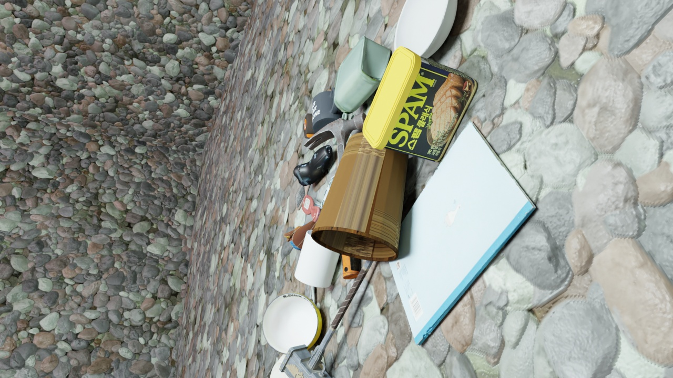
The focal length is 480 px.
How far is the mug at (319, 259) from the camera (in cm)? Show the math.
Edge pixels: (311, 231), (297, 279)
Real span ≈ 10.0 cm
Span in pixels = √((311 - 297)² + (279 - 231)²) = 50 px
Distance = focal length · real span / span in pixels = 480 · 10.0 / 50 = 96.0 cm
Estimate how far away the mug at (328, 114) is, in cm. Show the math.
Edge pixels: (316, 94), (329, 123)
Real span ≈ 6.8 cm
Span in pixels = √((329 - 316)² + (123 - 94)²) = 32 px
Distance = focal length · real span / span in pixels = 480 · 6.8 / 32 = 102.0 cm
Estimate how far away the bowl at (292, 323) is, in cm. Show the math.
Edge pixels: (285, 293), (285, 353)
Real span ≈ 11.9 cm
Span in pixels = 353 - 293 = 60 px
Distance = focal length · real span / span in pixels = 480 · 11.9 / 60 = 95.2 cm
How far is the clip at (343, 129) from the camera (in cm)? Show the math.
Edge pixels: (340, 118), (340, 148)
Real span ≈ 6.6 cm
Span in pixels = 148 - 118 = 30 px
Distance = focal length · real span / span in pixels = 480 · 6.6 / 30 = 105.6 cm
